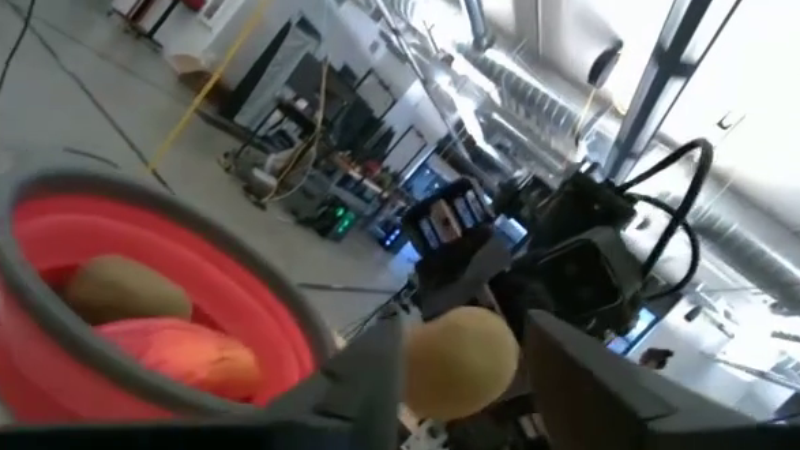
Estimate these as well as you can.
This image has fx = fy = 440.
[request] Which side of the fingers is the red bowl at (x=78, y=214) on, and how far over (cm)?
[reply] 21.6cm left
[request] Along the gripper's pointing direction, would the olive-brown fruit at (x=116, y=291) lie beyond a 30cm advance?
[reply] No
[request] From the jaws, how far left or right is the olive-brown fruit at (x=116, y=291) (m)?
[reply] 0.184m left
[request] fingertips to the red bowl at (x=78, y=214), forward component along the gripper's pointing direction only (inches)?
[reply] 6.1in
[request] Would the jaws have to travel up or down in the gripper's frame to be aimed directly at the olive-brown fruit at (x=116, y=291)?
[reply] Down
